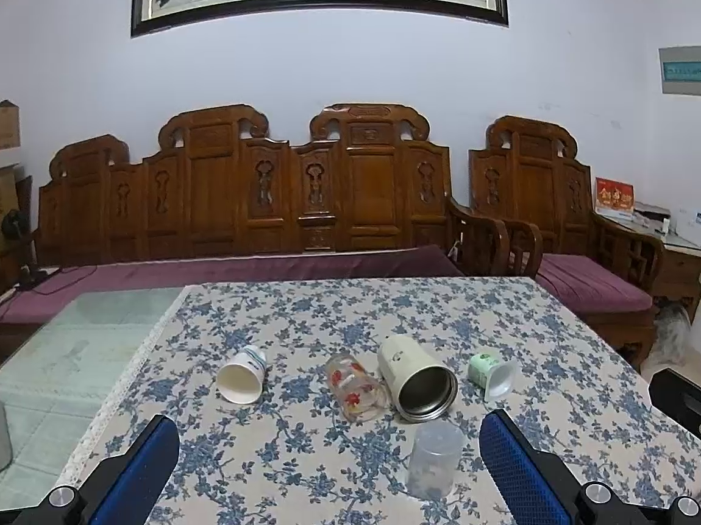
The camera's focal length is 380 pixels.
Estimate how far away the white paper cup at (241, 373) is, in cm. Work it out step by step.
True span ≈ 6.9 cm
Edge pixels: (219, 370), (264, 378)
Span in pixels = √((264 - 219)² + (378 - 370)²) = 46 px
Depth = focal length × true span / span in pixels = 380 × 6.9 / 46 = 57.0 cm
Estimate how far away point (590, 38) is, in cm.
123.8
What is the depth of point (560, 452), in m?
0.42
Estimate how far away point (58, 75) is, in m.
1.31
